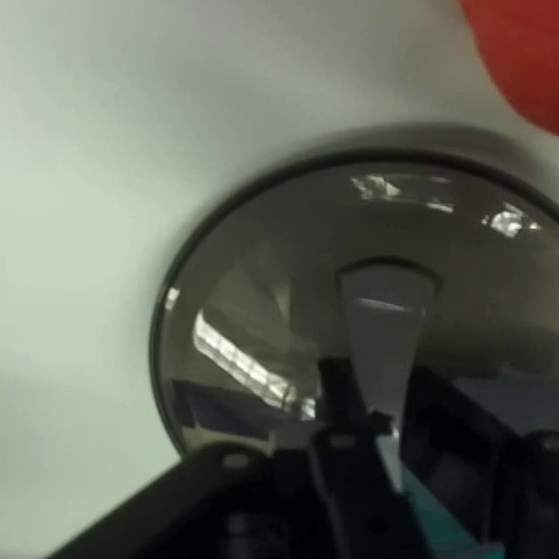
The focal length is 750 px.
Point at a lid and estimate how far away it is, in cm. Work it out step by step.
Position in the image: (392, 272)
Edge pixels: (391, 151), (393, 422)
Apparent size = sqrt((393 - 391)^2 + (422 - 151)^2) = 271 px
Real size: about 5.8 cm
Distance = focal length * real size / apparent size = 750 * 5.8 / 271 = 16.1 cm
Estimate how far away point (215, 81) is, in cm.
15.0
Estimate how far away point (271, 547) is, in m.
0.122
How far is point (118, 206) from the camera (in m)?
0.171
